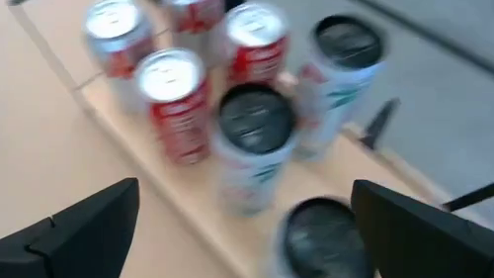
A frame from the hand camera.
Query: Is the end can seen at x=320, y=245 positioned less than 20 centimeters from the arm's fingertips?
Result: yes
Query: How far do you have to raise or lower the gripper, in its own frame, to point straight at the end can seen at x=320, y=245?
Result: 6.0 centimeters down
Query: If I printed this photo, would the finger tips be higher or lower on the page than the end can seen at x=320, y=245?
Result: higher
